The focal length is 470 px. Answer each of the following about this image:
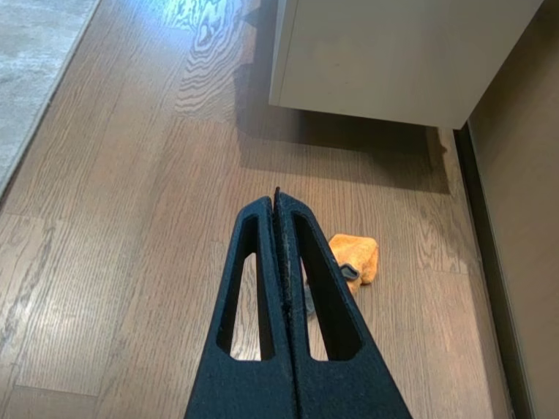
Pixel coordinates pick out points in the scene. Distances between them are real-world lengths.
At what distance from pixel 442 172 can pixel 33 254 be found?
0.84 meters

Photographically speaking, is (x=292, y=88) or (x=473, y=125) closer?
(x=292, y=88)

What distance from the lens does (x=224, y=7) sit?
1.29 metres

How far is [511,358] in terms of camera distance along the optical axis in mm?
782

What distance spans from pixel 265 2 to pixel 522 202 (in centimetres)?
88.7

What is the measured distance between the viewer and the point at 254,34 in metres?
1.24

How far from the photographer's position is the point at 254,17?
1282 mm

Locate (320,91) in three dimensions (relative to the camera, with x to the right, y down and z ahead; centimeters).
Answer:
(7.3, -22.0, 89.4)

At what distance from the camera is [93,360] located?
0.68 meters

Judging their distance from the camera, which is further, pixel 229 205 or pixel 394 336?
pixel 229 205

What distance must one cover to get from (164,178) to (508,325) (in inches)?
26.41

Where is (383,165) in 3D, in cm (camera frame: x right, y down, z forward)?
(21.8, -9.4, 103.3)

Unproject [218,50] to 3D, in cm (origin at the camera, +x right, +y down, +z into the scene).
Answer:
(-15.8, -39.8, 117.4)

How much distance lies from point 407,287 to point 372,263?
7.6 centimetres

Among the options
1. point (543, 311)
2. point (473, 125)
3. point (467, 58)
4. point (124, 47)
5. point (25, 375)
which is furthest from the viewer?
point (124, 47)

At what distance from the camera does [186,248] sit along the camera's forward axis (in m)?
0.83

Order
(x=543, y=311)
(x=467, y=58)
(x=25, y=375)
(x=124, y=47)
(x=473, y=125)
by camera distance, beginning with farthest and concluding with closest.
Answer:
(x=124, y=47) > (x=473, y=125) > (x=467, y=58) > (x=543, y=311) > (x=25, y=375)

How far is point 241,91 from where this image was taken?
3.610 feet

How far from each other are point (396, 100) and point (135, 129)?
20.83 inches

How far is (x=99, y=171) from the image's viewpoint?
2.944 ft

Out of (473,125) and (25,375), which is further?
(473,125)

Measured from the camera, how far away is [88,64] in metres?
1.07

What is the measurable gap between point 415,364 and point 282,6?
0.63 metres
